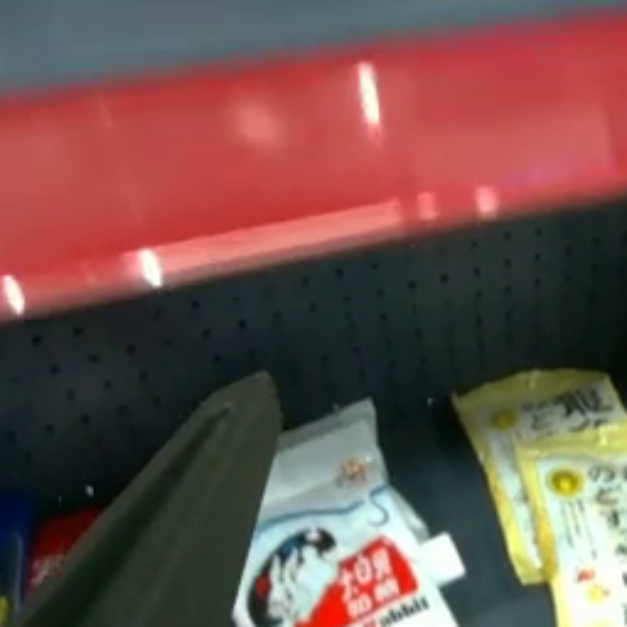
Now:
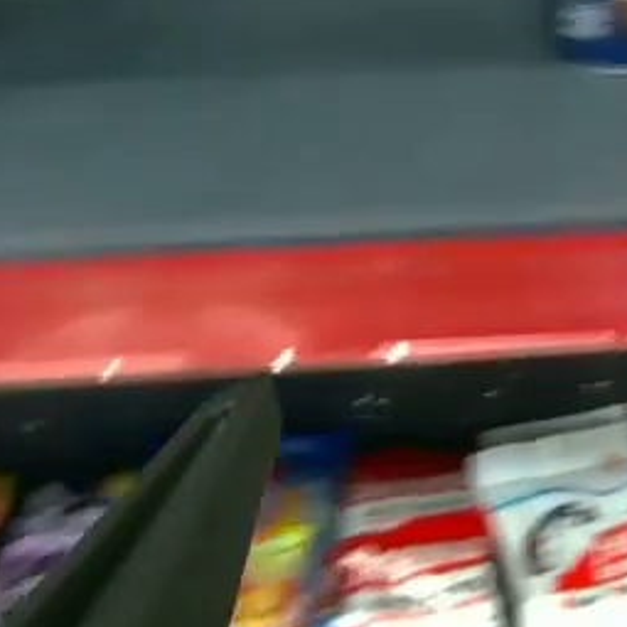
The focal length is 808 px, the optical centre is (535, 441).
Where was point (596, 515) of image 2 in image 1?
[334, 540]
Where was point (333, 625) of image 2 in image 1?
out of view
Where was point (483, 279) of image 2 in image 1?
out of view
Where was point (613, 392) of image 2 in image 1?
[347, 389]
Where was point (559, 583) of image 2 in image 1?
out of view
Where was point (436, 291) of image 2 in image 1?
out of view
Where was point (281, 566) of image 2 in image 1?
out of view
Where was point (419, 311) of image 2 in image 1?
out of view
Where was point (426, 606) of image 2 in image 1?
out of view
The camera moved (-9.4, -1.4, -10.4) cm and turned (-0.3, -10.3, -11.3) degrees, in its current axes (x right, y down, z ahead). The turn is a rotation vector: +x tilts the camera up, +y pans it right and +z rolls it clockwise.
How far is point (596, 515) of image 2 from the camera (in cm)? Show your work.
Match in image 1: (334, 540)
Lens distortion: small
Corrected for the turn = (334, 540) rotated by (0.3, 10.3, 11.3) degrees = (468, 507)
Shift in x = 468 - 596 = -128 px
Pixels from centre = 468 - 535 = -67 px
Depth = (focal length * move right - pixels from centre * move ahead) / shift = (808 * (-9.4) - (-67) * (-10.4)) / (-128) = (-7595.2 - 696.8) / (-128) = -8292 / (-128) = 64.8 cm
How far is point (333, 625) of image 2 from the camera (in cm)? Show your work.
Match in image 1: out of view, so can't triangulate
Estimated depth ~ 61.7 cm
